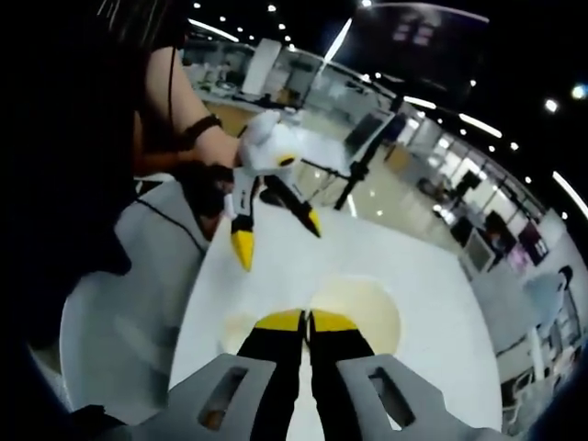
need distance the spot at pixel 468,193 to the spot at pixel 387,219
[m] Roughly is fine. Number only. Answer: 2.94
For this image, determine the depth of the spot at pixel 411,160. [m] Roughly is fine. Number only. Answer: 4.37
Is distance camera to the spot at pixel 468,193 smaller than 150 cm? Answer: No.
